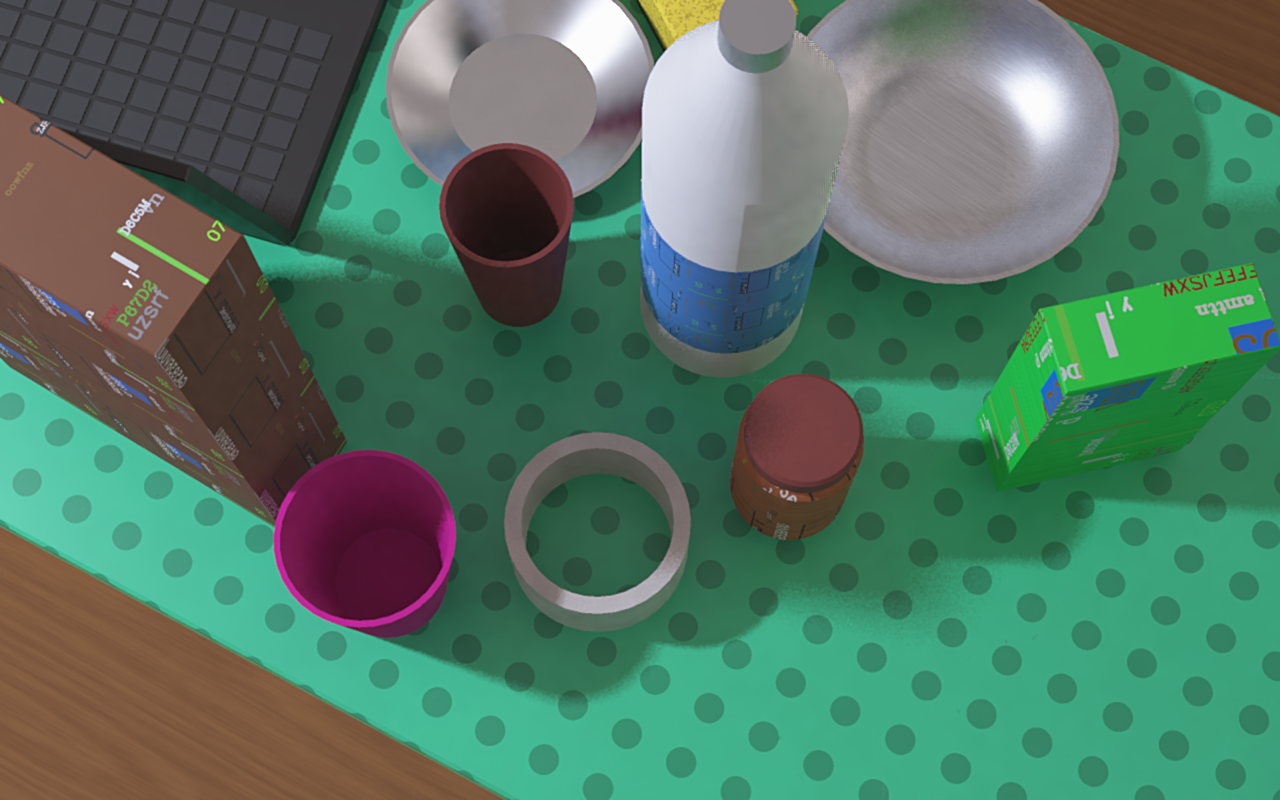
[INFO] the cup near (510, 225) camera distance: 1019 millimetres.
[INFO] the spot at (882, 420) distance to camera: 1022 millimetres.
[INFO] the jar near (796, 456) depth value: 906 millimetres.
[INFO] depth order the spot at (1059, 6) vs the bowl near (966, 135) - farther: The spot at (1059, 6).
[INFO] the spot at (1207, 266) camera range: 1049 millimetres.
[INFO] the cup near (510, 225) → the bowl near (966, 135) length: 260 millimetres.
[INFO] range the spot at (1207, 266) to the jar near (796, 456): 293 millimetres.
